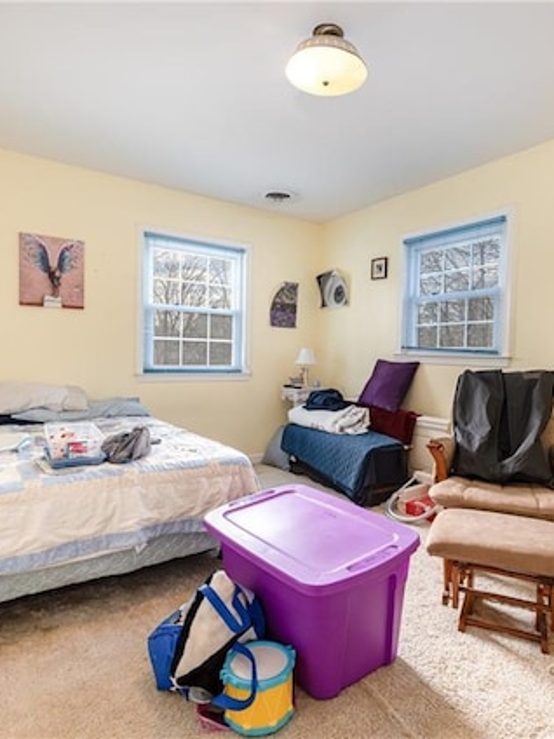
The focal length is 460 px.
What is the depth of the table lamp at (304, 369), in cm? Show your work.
Endpoints: (309, 348), (301, 388)
Actual span ≈ 40.0 cm
Apparent span = √((309 - 301)² + (388 - 348)²) = 41 px
Depth = focal length × actual span / apparent span = 460 × 40.0 / 41 = 448.8 cm
